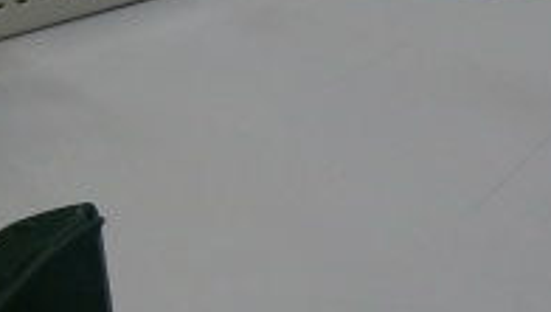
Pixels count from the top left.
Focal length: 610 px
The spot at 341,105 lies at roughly 321 mm from the camera.
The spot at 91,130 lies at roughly 313 mm from the camera.
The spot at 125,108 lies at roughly 333 mm from the camera.
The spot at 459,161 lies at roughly 267 mm from the camera.
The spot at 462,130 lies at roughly 290 mm from the camera.
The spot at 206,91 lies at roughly 343 mm from the camera.
